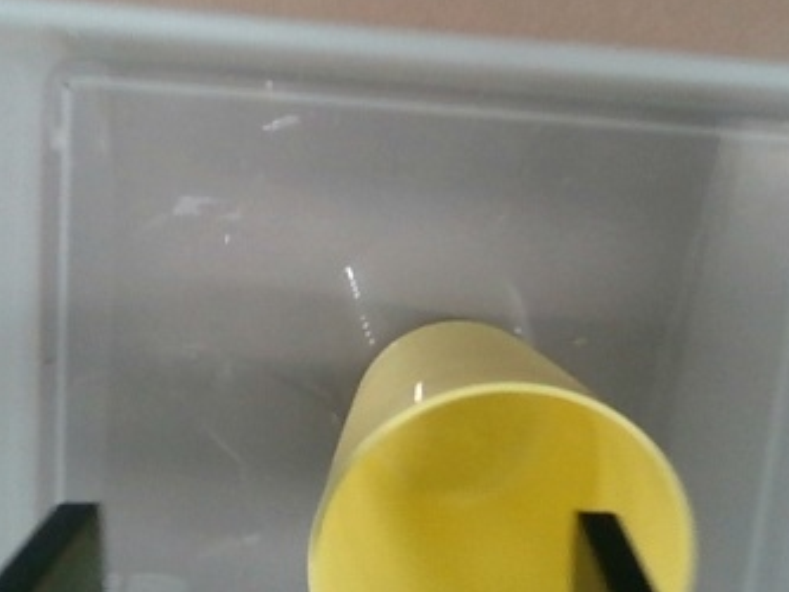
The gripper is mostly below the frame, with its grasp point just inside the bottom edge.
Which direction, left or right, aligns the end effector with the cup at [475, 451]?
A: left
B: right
B
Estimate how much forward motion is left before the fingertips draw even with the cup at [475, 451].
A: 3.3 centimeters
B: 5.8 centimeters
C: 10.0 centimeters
C
